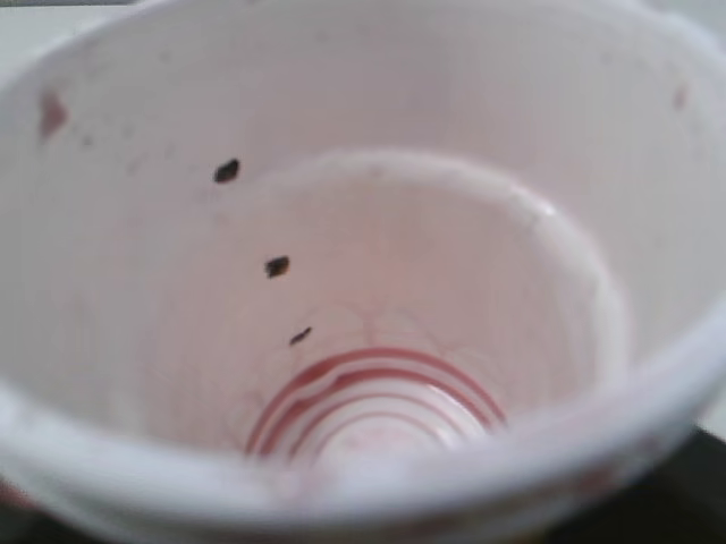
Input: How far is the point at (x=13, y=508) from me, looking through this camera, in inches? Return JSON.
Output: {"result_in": 2.4}
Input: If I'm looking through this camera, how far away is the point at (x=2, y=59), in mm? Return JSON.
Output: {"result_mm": 254}
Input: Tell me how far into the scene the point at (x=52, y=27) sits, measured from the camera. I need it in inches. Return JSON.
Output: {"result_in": 10.9}
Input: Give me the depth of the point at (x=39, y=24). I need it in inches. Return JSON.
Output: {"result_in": 11.1}
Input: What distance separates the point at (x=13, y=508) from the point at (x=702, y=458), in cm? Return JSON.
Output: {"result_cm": 8.2}
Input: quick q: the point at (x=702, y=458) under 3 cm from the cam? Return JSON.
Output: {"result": false}
